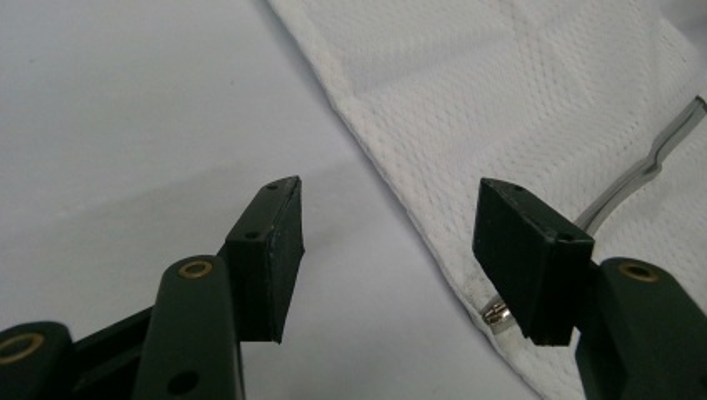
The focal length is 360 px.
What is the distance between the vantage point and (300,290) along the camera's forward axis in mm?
134

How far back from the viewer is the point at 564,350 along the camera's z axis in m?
0.16

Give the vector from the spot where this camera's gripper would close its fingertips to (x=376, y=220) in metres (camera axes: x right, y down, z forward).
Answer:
(-0.001, 0.007, 0.040)

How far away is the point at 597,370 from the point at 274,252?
0.216ft

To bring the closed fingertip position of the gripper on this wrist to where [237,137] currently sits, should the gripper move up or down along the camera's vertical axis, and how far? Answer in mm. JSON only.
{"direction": "up", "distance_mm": 27}

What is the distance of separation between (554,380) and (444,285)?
0.202 ft

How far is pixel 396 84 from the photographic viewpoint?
17.7 centimetres

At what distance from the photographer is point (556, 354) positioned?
0.15m

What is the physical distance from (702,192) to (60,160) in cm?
32.6

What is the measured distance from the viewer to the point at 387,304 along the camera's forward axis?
0.465 ft

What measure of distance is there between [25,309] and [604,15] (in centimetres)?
34.5

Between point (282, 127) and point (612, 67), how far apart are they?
8.54 inches

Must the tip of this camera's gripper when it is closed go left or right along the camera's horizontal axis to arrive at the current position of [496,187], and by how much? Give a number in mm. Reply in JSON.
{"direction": "right", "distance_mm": 28}

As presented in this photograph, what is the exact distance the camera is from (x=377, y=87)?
0.567ft

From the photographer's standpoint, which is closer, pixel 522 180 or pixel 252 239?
pixel 252 239

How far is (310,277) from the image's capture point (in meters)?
0.14

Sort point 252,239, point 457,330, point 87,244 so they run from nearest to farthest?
point 252,239 → point 87,244 → point 457,330

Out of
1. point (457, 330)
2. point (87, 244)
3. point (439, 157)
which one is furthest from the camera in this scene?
point (439, 157)

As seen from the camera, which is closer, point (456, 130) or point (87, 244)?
point (87, 244)

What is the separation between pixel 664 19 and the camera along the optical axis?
0.28 m

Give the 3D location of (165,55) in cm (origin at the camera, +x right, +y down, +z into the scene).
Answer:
(-7.8, -6.0, 14.8)

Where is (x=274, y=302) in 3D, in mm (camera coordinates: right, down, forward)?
(-17, 21, 75)

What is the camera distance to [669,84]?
247 mm

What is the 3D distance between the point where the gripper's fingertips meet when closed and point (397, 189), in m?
0.05

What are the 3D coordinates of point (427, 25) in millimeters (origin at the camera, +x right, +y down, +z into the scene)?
(40, -95, 196)

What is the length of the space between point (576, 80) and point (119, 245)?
24.9 centimetres

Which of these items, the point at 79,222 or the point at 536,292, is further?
the point at 79,222
